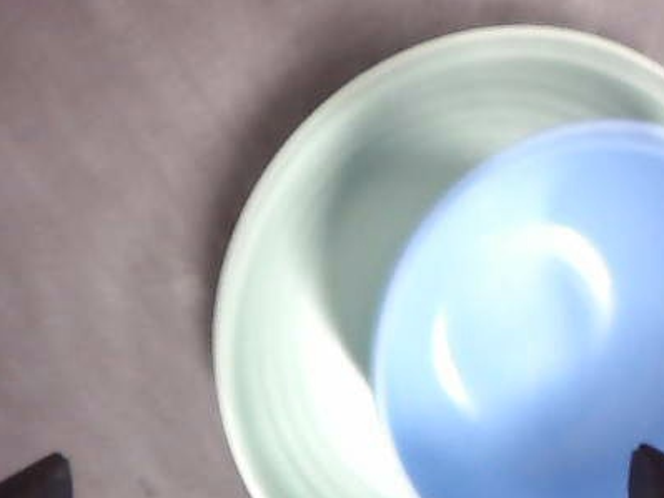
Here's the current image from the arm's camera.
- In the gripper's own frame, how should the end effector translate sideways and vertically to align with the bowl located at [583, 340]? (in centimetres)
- 8.2 cm right; 4.3 cm down
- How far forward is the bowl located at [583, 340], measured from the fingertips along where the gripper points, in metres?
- around 0.146 m
